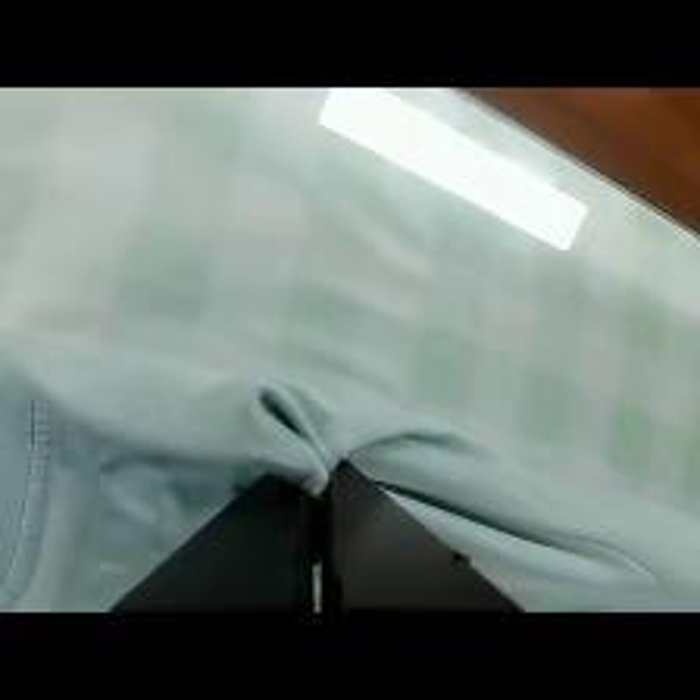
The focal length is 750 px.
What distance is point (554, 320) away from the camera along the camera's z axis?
438 mm

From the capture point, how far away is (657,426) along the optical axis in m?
0.48

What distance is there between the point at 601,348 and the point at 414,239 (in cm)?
15.0

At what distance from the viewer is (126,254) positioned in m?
0.31

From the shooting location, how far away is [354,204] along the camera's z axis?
373 mm

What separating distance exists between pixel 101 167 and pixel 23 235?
4.5 centimetres

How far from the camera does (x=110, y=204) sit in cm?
31.0

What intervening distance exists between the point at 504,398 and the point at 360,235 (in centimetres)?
12.2

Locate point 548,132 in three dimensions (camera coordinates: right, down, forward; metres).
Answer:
(0.133, -0.138, 0.450)

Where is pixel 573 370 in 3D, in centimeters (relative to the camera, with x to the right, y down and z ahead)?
(14.6, 0.5, 44.2)

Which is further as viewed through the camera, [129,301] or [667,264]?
[667,264]

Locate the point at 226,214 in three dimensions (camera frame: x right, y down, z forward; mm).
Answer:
(-45, -66, 336)

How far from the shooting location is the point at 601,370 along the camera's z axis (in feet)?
1.49

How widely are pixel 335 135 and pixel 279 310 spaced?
0.10m

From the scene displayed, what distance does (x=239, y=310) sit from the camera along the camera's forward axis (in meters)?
0.33

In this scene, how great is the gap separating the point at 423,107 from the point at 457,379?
0.15m

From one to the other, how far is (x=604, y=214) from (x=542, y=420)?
0.471 ft

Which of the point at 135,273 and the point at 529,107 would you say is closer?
the point at 135,273

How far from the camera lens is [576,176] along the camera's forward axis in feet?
1.51

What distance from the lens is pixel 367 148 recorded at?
0.38 meters
